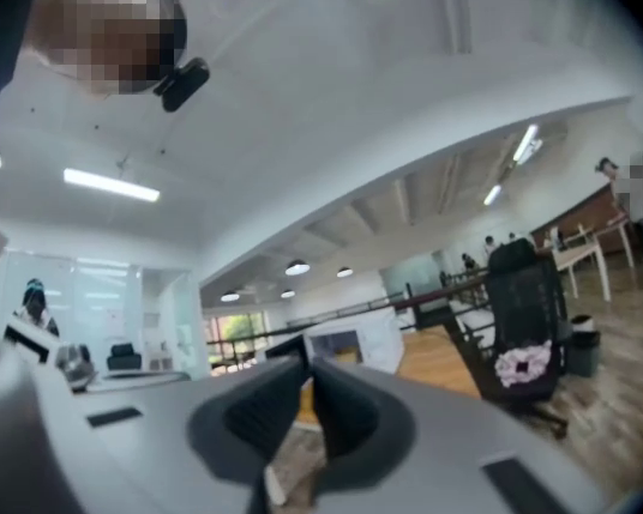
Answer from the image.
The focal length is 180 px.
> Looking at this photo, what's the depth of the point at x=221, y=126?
The camera is 2.0m from the point at x=221, y=126.
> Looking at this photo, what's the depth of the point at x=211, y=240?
The camera is 3.0m from the point at x=211, y=240.
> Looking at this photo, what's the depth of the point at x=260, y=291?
The camera is 5.8m from the point at x=260, y=291.
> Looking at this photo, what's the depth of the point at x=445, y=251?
The camera is 4.9m from the point at x=445, y=251.
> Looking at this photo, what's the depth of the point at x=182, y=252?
The camera is 3.0m from the point at x=182, y=252.
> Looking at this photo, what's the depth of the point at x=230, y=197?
The camera is 2.9m from the point at x=230, y=197.
